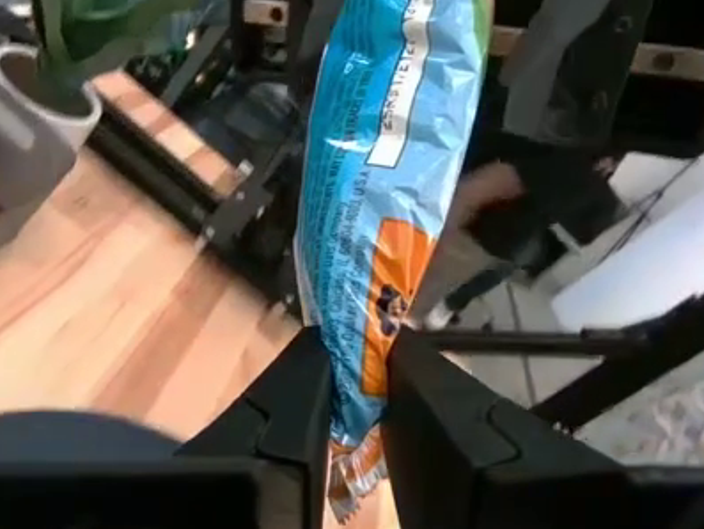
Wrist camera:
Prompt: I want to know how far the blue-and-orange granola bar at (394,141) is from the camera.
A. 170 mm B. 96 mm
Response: B.

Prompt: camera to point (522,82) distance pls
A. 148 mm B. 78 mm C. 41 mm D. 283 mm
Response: A.

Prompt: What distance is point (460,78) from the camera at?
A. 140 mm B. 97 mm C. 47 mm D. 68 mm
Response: B.

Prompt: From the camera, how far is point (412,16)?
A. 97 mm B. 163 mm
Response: A.

